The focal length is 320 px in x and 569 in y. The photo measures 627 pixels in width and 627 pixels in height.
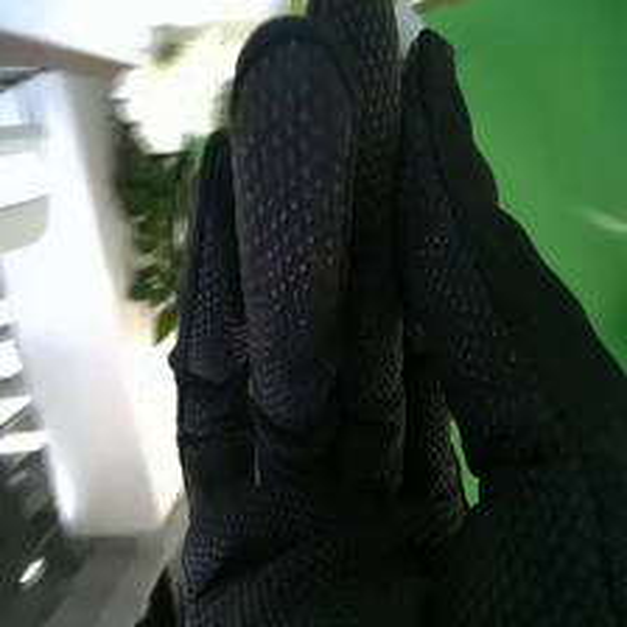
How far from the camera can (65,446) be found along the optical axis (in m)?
3.056

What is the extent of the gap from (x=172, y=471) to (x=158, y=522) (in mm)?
300

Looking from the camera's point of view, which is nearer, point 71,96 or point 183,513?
point 71,96

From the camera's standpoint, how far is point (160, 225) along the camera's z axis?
9.337 feet

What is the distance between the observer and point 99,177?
2613 millimetres

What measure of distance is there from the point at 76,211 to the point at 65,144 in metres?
0.303

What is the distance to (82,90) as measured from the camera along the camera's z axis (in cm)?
249.1

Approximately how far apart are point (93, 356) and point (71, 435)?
1.926 ft

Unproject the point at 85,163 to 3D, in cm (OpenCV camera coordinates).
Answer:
(-185.6, -66.8, 251.4)

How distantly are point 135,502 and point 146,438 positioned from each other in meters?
0.408

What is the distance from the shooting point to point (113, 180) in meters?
2.721

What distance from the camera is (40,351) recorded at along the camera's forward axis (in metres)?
2.892

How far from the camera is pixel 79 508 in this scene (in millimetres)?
3174

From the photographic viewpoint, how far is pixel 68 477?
312.3 cm

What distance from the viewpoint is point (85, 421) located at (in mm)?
2976

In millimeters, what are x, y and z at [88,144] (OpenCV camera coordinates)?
(-1848, -762, 2534)

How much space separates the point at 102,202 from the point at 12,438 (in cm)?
189.3

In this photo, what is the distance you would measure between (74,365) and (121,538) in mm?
1115

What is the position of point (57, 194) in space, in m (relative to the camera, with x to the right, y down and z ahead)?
(-2.157, -0.548, 2.606)
